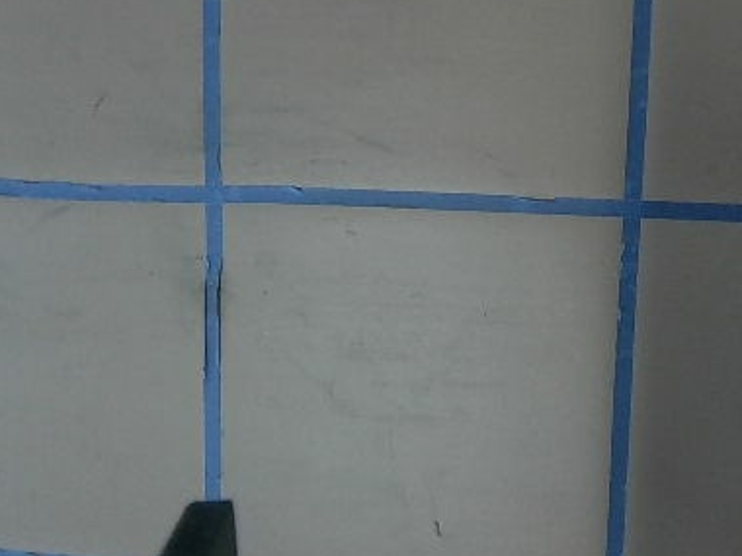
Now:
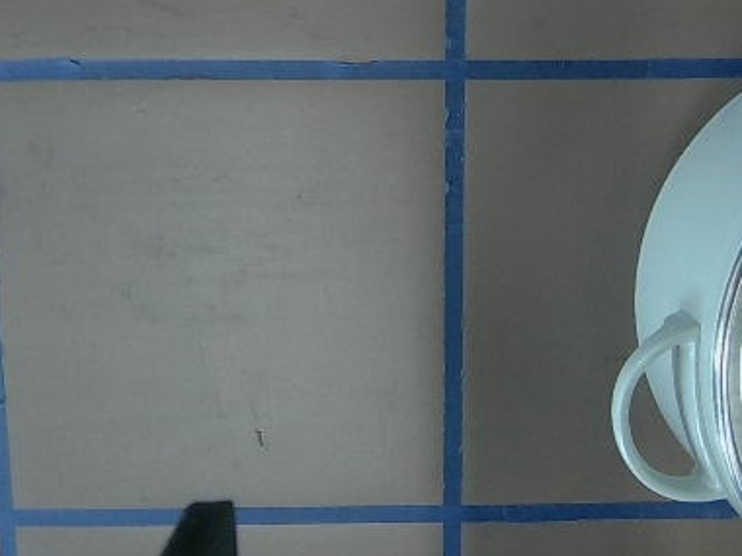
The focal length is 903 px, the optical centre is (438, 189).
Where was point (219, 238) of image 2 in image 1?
[412, 348]
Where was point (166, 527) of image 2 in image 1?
out of view
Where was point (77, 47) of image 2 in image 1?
[300, 176]
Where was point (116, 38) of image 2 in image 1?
[334, 169]
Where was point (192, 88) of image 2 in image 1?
[396, 215]
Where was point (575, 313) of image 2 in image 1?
[737, 438]
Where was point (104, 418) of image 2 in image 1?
[303, 499]
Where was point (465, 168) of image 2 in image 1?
[638, 298]
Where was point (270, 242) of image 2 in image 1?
[456, 354]
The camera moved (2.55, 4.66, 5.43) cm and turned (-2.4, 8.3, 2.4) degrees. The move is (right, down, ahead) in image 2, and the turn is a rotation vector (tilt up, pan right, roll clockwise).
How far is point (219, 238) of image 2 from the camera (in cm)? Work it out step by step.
Match in image 1: (412, 348)
Lens distortion: small
Corrected for the turn = (412, 348) rotated by (2.4, -8.3, -2.4) degrees = (286, 315)
Shift in y = 315 - 238 = 77 px
Pixels from centre = 315 - 189 = 126 px
Depth = (focal length * move down - pixels from centre * move ahead) / shift = (903 * 4.66 - 126 * 5.43) / 77 = (4207.98 - 684.18) / 77 = 3523.8 / 77 = 45.8 cm
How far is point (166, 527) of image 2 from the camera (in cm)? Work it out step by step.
Match in image 1: out of view, so can't triangulate
Depth: about 48.8 cm
